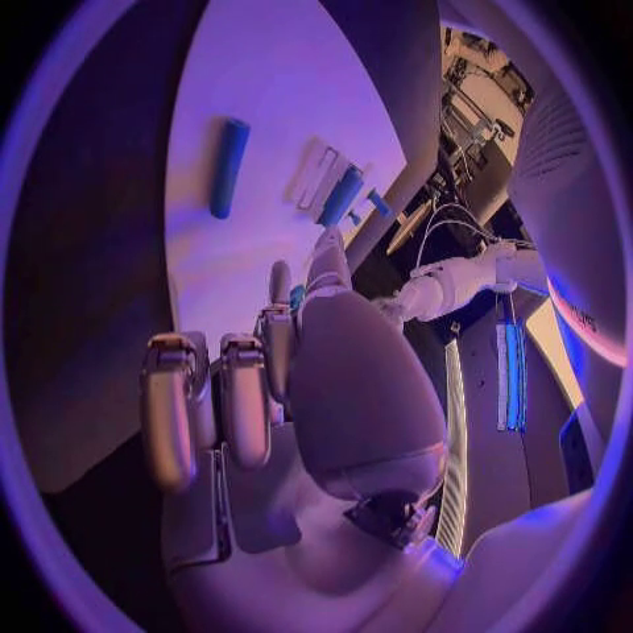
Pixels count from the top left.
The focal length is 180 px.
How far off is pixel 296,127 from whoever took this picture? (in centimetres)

Approximately 9.9 centimetres

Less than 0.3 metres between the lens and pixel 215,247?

Yes

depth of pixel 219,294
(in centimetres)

Approximately 18.3 centimetres

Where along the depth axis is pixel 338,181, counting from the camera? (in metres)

Approximately 0.160 metres

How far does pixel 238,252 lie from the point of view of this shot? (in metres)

Approximately 0.158 metres

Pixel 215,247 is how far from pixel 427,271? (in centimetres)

Approximately 44.3 centimetres

